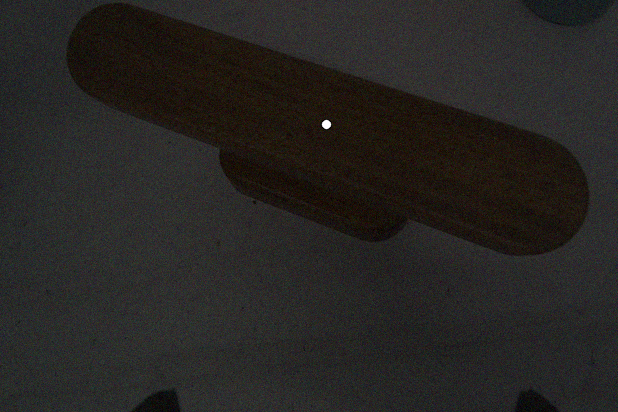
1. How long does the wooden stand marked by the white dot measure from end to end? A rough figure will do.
Measured along its longest side, the wooden stand marked by the white dot is about 25 centimetres.
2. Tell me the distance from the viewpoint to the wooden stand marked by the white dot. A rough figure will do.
The wooden stand marked by the white dot is at a depth of 17 centimetres.
